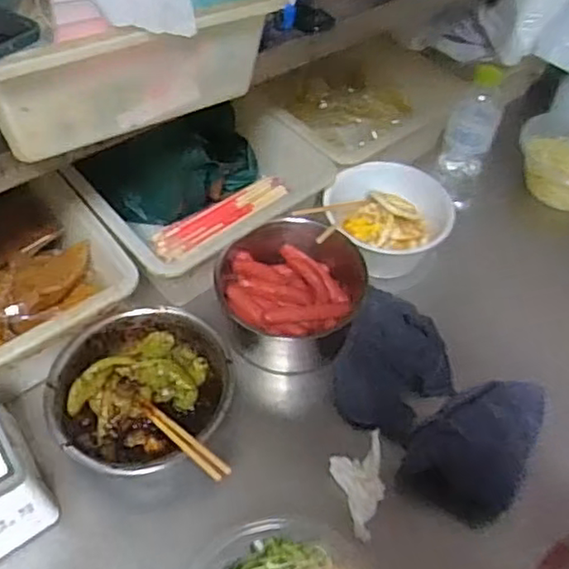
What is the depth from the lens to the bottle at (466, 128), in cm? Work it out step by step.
Opposite edges: (498, 67), (450, 194)
Physical size across the view ≈ 18.8 cm
Size in pixels = √((498 − 450)² + (194 − 67)²) = 136 px
Focal length ≈ 640 px
Distance = focal length × physical size / size in pixels = 640 × 18.8 / 136 = 88.5 cm
